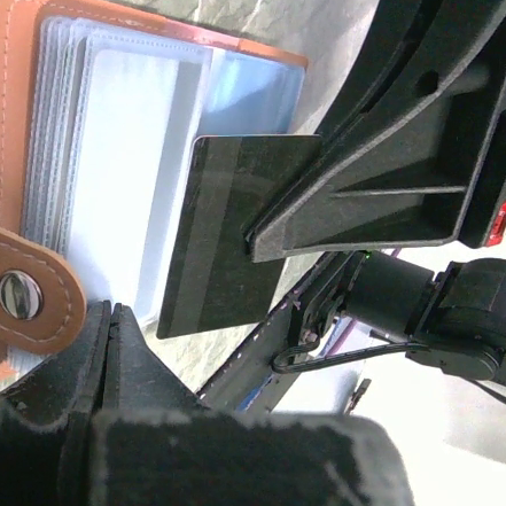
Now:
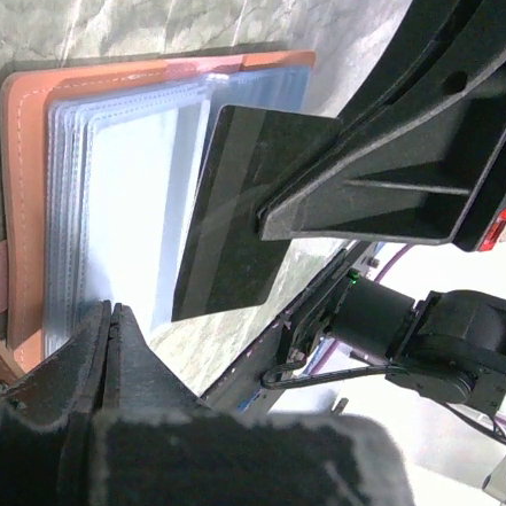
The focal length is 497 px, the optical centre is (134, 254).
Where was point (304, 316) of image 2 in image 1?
[315, 294]
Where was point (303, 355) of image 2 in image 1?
[316, 336]
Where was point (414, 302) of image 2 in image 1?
[434, 274]
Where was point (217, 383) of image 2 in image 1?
[222, 370]
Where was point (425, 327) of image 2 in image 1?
[446, 300]
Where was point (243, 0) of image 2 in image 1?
out of view
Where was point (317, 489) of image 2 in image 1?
on the gripper
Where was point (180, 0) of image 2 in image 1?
out of view
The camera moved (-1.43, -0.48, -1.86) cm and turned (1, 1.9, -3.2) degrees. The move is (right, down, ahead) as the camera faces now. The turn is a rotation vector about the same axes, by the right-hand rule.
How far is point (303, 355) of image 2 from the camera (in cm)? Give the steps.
In image 1: (316, 336)
Lens distortion: small
Without the rotation = (316, 336) rotated by (-1, -1.9, 3.2) degrees = (293, 353)
Disparity in x = 293 - 303 = -10 px
Pixels from centre = 293 - 134 = 159 px
Depth = (focal length · move right - pixels from centre · move ahead) / disparity = (497 · (-1.43) - 159 · (-1.86)) / (-10) = (-710.71 - (-295.74)) / (-10) = -414.97 / (-10) = 41.5 cm
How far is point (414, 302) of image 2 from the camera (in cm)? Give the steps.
In image 1: (434, 274)
Lens distortion: small
Without the rotation = (434, 274) rotated by (-1, -1.9, 3.2) degrees = (410, 298)
Disparity in x = 410 - 414 = -4 px, too small to triangulate
Depth ≈ 42.2 cm
